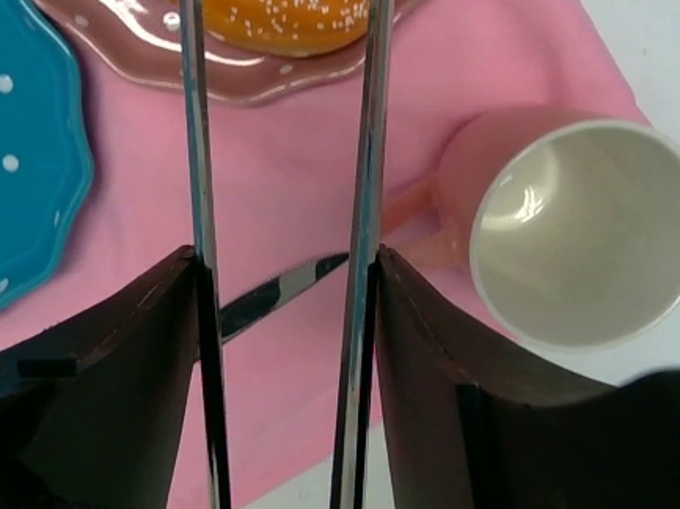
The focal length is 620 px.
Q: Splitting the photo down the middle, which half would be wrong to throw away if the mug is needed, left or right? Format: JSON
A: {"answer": "right"}
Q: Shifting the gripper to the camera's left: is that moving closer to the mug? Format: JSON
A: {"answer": "no"}
